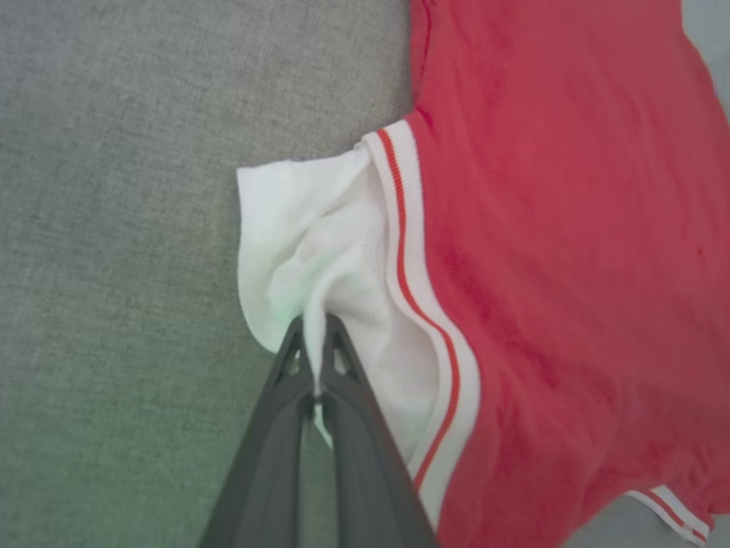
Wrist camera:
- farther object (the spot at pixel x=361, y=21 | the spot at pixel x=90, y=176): The spot at pixel x=361, y=21
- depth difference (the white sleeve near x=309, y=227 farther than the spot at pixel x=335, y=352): 0.03 m
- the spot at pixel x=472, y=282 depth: 0.15 m
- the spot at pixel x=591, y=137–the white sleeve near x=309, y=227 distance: 0.17 m
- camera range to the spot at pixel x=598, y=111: 0.20 m
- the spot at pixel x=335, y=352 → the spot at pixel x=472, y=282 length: 0.08 m
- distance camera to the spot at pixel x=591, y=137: 0.20 m
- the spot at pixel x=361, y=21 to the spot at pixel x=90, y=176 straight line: 0.12 m
